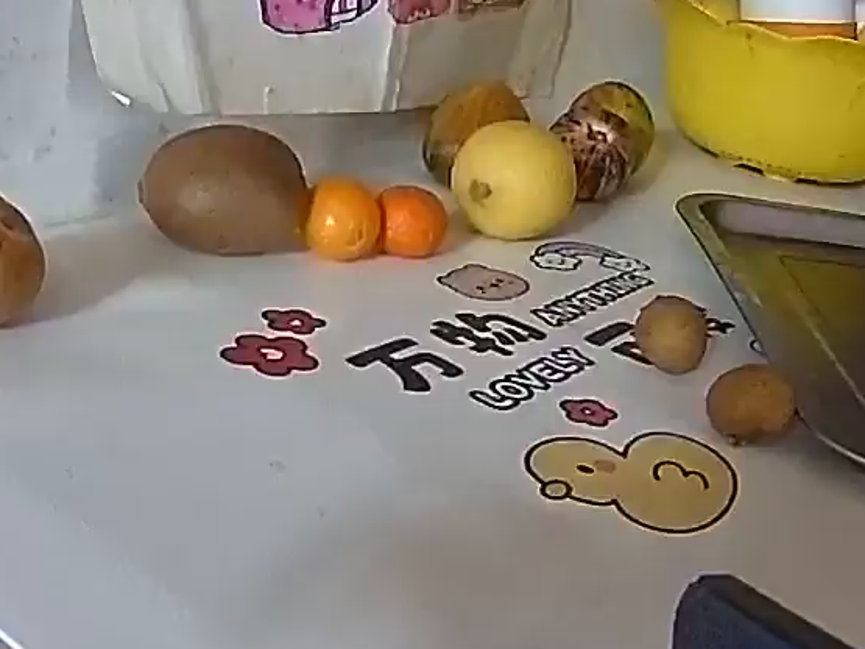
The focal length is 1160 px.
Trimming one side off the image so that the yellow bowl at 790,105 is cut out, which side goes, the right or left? right
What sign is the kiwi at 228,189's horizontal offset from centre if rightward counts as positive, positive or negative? negative
